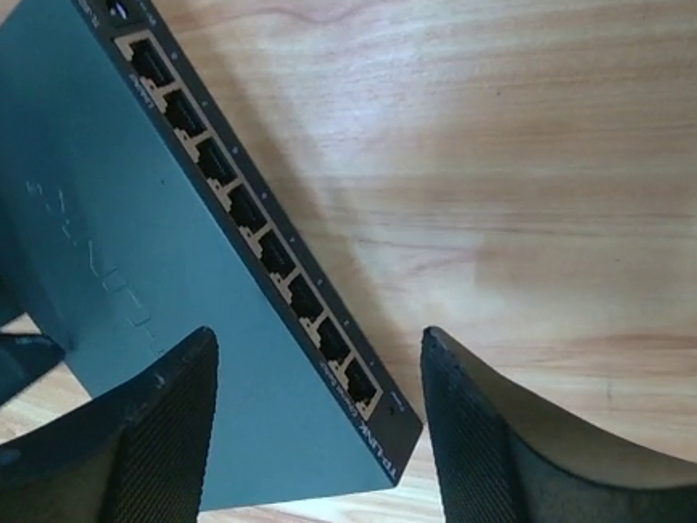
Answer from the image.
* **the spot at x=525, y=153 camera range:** 14.0 centimeters.
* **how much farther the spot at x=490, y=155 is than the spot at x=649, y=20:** 2.5 centimeters.
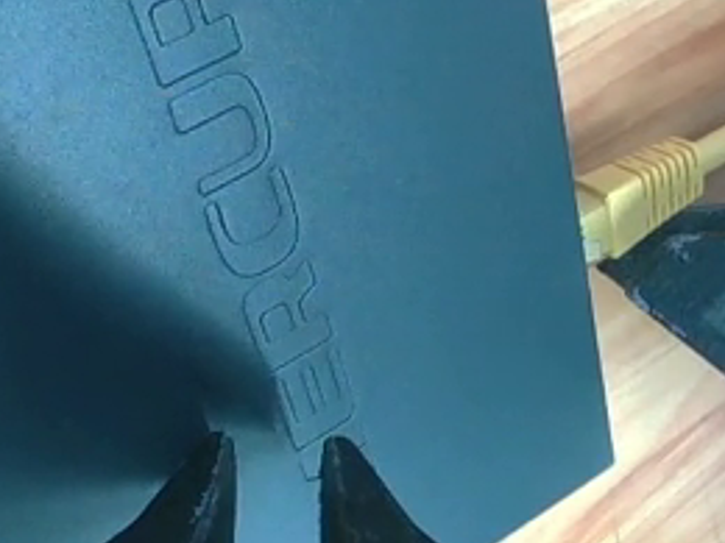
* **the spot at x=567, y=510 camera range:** 24.0 centimeters.
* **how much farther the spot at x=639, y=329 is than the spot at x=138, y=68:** 10.8 centimeters.
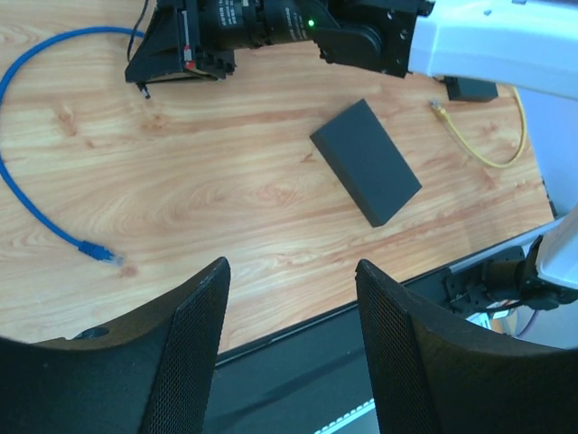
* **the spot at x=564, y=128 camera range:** 69.7 centimeters.
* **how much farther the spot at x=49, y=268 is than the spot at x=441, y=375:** 27.7 centimeters.
